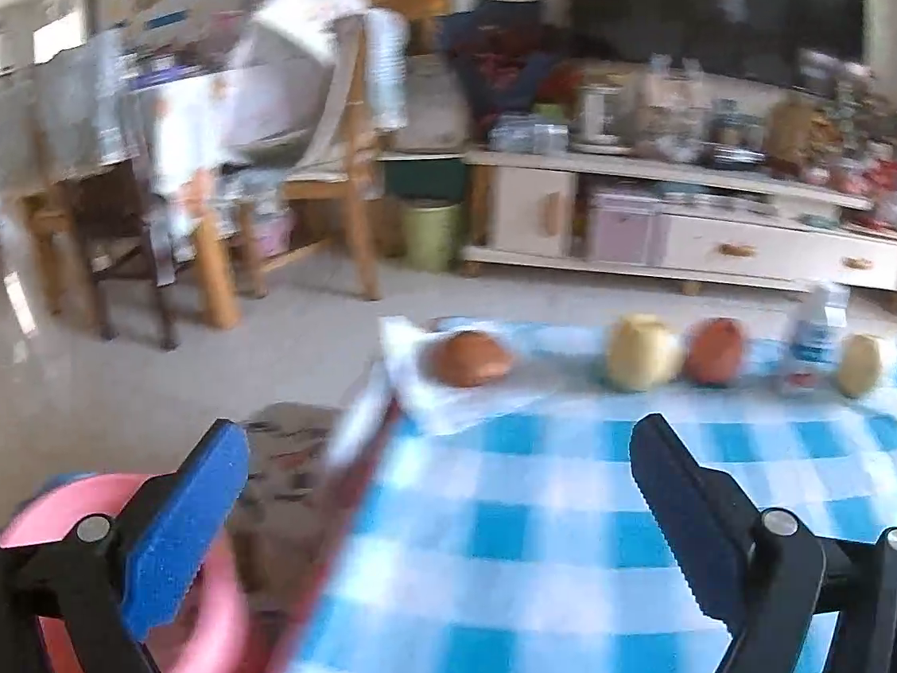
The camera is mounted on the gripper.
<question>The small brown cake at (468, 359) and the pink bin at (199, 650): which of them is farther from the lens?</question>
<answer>The small brown cake</answer>
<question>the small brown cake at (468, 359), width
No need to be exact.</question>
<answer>6 centimetres</answer>
